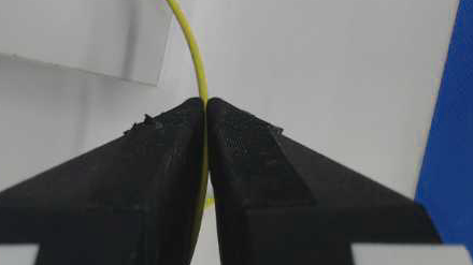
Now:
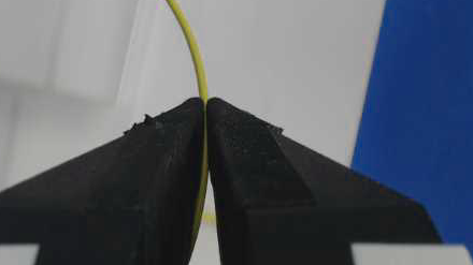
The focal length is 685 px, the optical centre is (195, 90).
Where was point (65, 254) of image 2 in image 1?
on the gripper
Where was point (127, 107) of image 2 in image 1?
[170, 90]
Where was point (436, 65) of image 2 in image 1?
out of view
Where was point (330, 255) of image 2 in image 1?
on the gripper
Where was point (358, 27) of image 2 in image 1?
out of view
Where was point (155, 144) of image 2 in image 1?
on the gripper
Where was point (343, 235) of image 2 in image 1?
on the gripper
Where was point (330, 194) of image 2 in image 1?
on the gripper
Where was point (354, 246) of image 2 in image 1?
on the gripper
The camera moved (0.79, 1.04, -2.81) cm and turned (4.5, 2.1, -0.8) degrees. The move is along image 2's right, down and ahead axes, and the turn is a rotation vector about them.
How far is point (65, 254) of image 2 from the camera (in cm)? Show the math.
Match in image 1: it moves with the camera, so can't triangulate
Depth by eye ~ 7.0 cm
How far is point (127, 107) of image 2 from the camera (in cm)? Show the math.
Match in image 1: (170, 90)
Lens distortion: small
Corrected for the turn = (170, 90) rotated by (-4.5, -2.1, 0.8) degrees = (144, 143)
Parallax in y = 143 - 107 = 36 px
Pixels from centre = 143 - 90 = 53 px
Depth = (focal length * move down - pixels from centre * move ahead) / parallax = (685 * 1.04 - 53 * (-2.81)) / 36 = (712.4 - (-148.93)) / 36 = 861.33 / 36 = 23.9 cm
